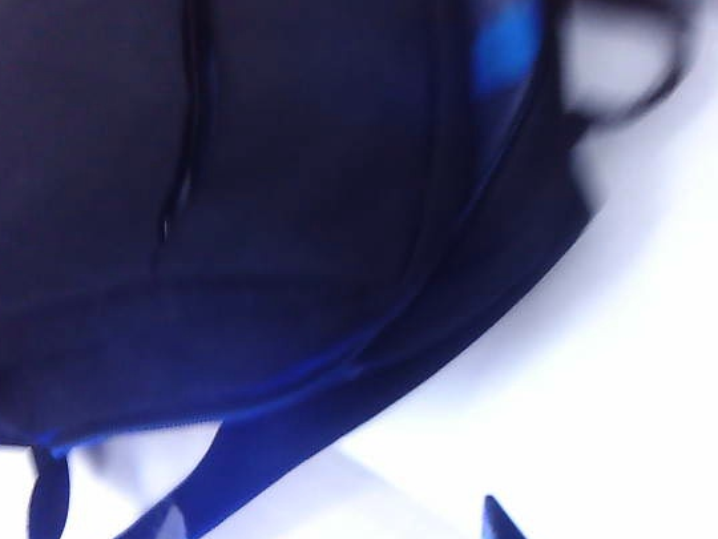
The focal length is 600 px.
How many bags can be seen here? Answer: Just one
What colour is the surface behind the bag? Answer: The surface behind the bag is white.
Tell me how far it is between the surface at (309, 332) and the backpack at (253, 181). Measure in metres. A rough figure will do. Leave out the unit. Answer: 0.08
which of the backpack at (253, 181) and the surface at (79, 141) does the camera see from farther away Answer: surface at (79, 141)
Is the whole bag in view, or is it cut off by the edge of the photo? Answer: Cut off by the edge
